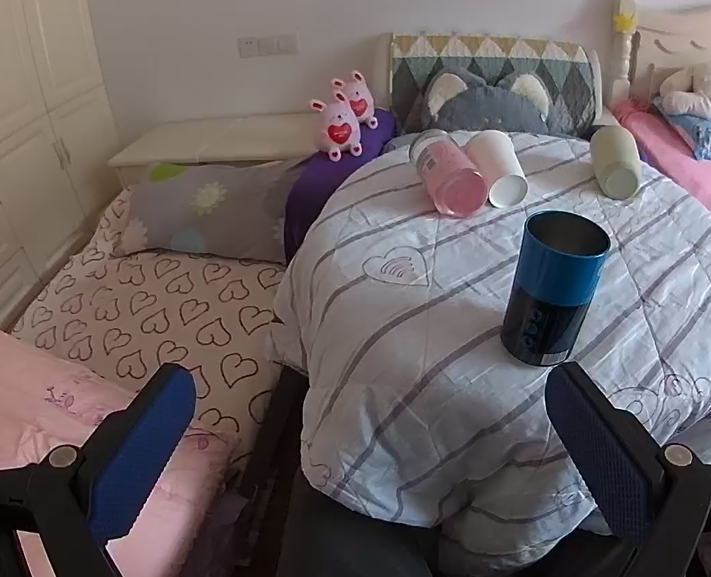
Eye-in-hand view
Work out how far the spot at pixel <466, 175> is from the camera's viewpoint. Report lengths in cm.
approx. 45.7 centimeters
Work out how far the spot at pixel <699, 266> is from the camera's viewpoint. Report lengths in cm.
approx. 36.7 centimeters
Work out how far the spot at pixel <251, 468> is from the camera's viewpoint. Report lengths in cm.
approx. 76.5 centimeters
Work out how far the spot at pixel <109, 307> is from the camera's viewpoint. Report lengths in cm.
approx. 106.3 centimeters
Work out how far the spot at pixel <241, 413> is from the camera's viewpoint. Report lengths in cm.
approx. 80.6 centimeters
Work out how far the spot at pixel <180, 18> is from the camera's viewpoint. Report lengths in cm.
approx. 139.0 centimeters
